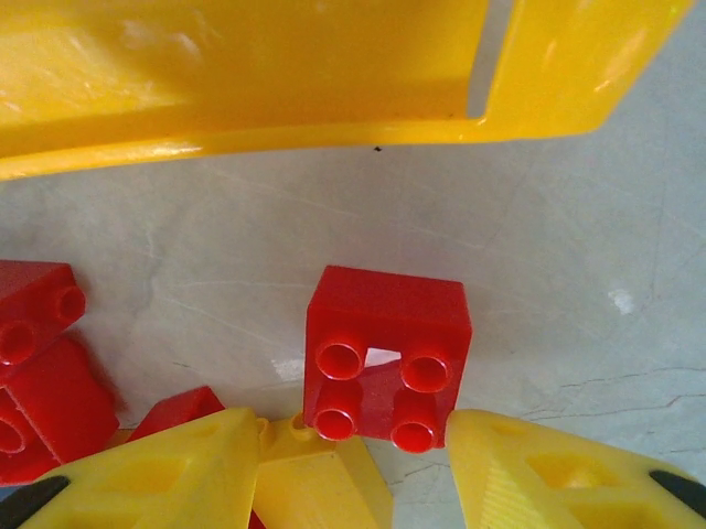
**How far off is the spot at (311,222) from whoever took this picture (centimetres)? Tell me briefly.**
The depth of the spot at (311,222) is 9.6 centimetres.

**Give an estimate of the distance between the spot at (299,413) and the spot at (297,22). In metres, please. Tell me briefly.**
The distance separating the spot at (299,413) and the spot at (297,22) is roughly 0.094 metres.

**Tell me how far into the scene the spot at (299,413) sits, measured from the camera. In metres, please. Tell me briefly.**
The camera is separated from the spot at (299,413) by 0.118 metres.

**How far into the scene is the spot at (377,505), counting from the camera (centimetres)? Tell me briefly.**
The camera sees the spot at (377,505) at a depth of 11.6 centimetres.

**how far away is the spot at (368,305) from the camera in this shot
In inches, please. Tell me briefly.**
The depth of the spot at (368,305) is 3.4 inches.

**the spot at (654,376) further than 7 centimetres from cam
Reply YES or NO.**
YES

